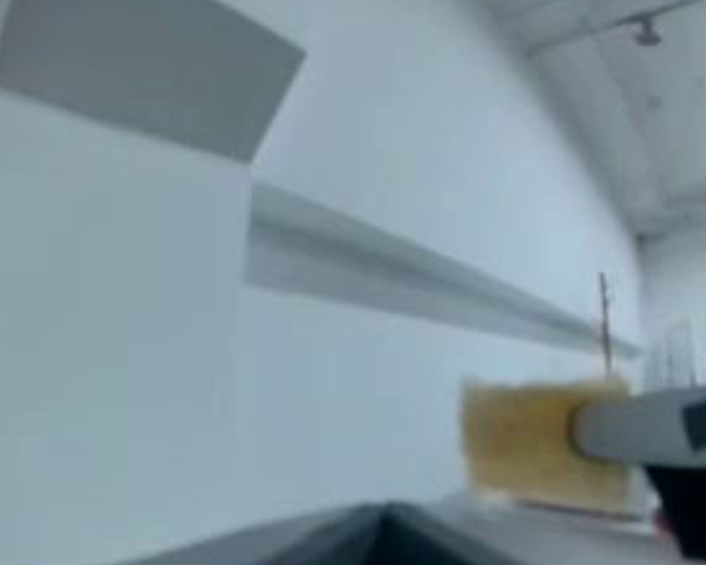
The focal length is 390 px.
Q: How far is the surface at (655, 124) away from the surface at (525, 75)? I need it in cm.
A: Looks like 175.6 cm.
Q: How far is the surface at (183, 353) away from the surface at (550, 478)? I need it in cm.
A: Looks like 41.1 cm.
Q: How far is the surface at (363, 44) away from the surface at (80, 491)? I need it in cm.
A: Looks like 101.5 cm.
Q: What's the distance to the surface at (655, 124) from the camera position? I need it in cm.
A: Around 249.0 cm.
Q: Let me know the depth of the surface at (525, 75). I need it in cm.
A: About 170.4 cm from the camera.
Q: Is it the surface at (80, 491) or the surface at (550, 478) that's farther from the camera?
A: The surface at (80, 491) is more distant.
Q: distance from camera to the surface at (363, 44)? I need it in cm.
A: That's 87.6 cm.
